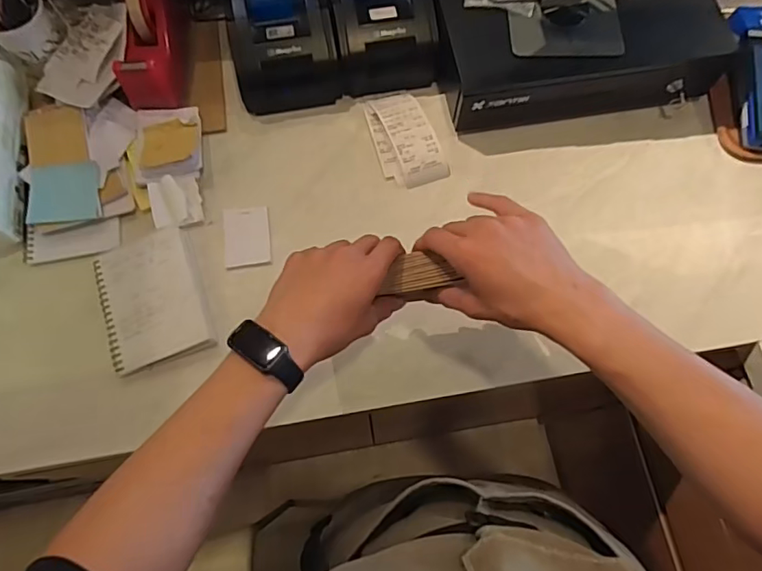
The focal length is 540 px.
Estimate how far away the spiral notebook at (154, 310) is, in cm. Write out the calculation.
Endpoints: (137, 239), (167, 359)
Real size ≈ 13.9 cm
Size in the image = √((167 - 137)² + (359 - 239)²) = 124 px
Depth = focal length · real size / size in the image = 540 · 13.9 / 124 = 60.5 cm
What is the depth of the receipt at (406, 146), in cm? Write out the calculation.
Endpoints: (391, 95), (420, 185)
Real size ≈ 12.0 cm
Size in the image = √((420 - 391)² + (185 - 95)²) = 95 px
Depth = focal length · real size / size in the image = 540 · 12.0 / 95 = 68.2 cm
